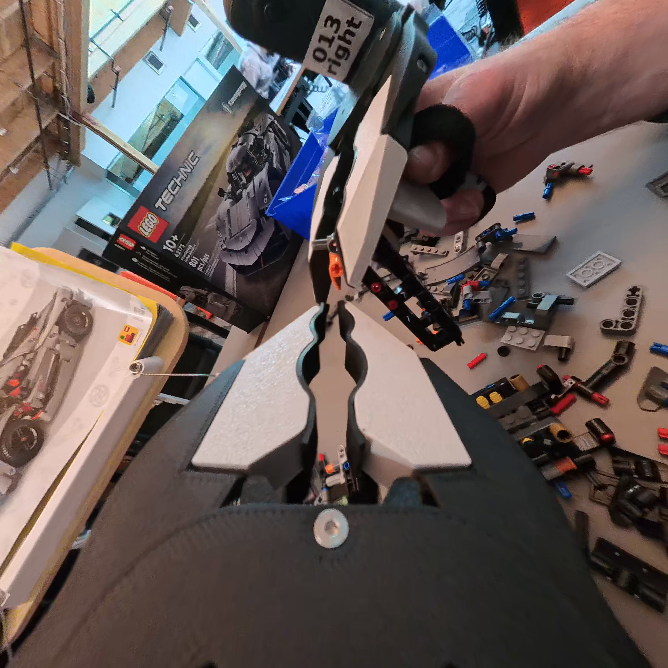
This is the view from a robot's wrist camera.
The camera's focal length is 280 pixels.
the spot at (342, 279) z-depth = 41 cm
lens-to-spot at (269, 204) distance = 51 cm
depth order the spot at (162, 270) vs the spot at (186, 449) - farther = the spot at (162, 270)
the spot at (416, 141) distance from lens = 13 cm
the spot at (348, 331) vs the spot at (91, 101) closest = the spot at (348, 331)
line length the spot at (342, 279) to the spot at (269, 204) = 22 cm
